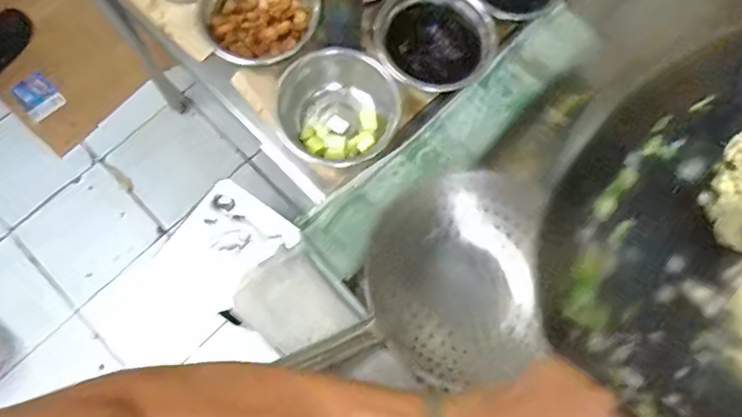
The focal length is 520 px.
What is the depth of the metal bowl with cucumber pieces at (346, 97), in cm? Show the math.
Opposite edges: (275, 108), (401, 108)
Physical size ~ 15.7 cm
Size in the image = 401 - 275 = 126 px
Depth = focal length * physical size / size in the image = 520 * 15.7 / 126 = 64.8 cm
